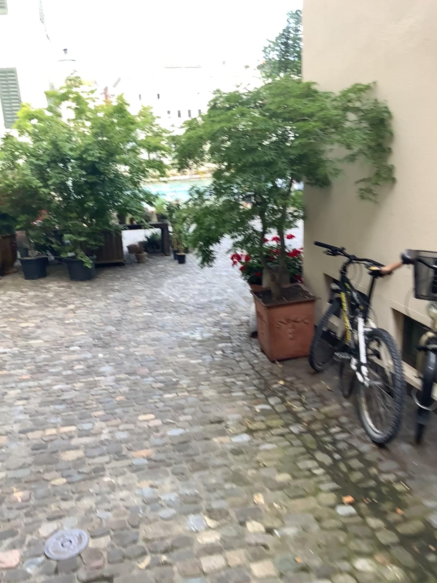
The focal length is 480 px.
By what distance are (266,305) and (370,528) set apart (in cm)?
231

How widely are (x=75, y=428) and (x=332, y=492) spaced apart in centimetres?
169

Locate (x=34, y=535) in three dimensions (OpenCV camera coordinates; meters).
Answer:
(-0.83, 1.13, 2.18)

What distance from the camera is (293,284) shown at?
4.60m

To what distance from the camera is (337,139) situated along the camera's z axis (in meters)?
3.22

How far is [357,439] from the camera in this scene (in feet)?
9.45

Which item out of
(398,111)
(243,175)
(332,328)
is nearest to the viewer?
(398,111)

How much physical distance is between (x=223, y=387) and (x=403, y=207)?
6.06ft

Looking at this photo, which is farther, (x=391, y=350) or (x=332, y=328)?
(x=332, y=328)

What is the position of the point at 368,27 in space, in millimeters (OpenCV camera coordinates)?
(1039, -1770, 3326)

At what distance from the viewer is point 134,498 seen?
2434 millimetres

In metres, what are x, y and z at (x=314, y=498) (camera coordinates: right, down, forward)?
(0.48, 1.05, 2.38)

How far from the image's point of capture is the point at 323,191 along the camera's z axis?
4.40m

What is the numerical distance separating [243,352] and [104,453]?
6.39 feet

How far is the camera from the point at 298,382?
3768mm

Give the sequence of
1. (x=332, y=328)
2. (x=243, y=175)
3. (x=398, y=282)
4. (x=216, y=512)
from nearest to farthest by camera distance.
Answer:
1. (x=216, y=512)
2. (x=398, y=282)
3. (x=243, y=175)
4. (x=332, y=328)

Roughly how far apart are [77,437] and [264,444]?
118 centimetres

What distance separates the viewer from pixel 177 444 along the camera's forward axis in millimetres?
2938

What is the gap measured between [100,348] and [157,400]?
144 centimetres

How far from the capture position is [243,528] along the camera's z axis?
219 cm

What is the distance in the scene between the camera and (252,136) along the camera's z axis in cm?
339

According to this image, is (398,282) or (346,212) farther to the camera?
(346,212)

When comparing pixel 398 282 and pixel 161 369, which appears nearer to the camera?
pixel 398 282
